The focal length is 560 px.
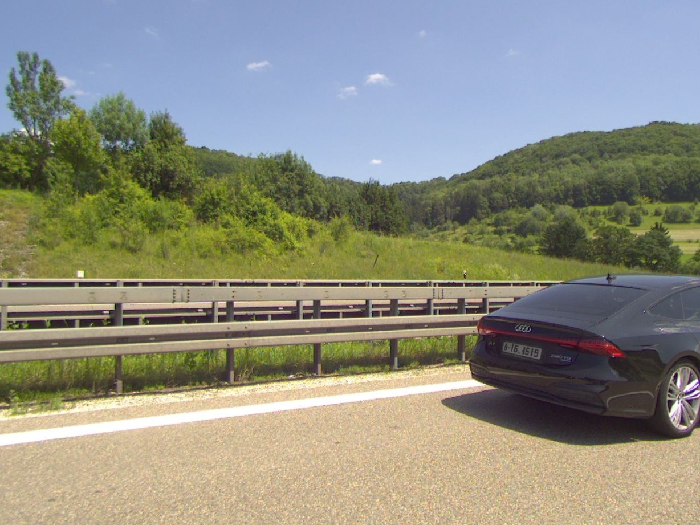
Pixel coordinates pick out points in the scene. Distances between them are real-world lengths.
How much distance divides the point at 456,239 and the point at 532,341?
40135mm

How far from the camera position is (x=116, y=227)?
31.5 metres

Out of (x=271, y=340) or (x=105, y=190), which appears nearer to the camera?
(x=271, y=340)

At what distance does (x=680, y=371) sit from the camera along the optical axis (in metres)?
4.99

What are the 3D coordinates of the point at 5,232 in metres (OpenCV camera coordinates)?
(-17.33, -1.46, 27.64)

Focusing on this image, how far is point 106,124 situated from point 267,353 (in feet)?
148

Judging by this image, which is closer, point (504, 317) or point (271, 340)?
point (504, 317)

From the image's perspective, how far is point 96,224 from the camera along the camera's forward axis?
29.4 metres

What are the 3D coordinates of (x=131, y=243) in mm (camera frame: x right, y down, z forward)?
(-11807, -991, 29999)

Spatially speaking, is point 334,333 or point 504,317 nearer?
point 504,317

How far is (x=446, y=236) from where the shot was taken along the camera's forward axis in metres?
47.7

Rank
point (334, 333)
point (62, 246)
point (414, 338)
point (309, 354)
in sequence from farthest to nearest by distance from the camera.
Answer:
point (62, 246), point (414, 338), point (309, 354), point (334, 333)

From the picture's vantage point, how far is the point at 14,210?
99.6 feet

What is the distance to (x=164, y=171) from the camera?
48.5 m

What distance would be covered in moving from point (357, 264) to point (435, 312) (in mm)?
23766

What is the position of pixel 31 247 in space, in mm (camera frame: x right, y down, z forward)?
(-15447, -703, 26754)

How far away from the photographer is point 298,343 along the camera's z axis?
327 inches

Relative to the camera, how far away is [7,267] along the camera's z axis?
2502 cm

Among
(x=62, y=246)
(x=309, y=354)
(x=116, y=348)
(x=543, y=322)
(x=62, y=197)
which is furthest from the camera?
(x=62, y=197)

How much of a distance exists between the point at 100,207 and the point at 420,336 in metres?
26.7

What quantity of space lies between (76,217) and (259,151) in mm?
39684

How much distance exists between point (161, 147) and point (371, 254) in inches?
930

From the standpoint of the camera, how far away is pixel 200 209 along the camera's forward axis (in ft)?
117
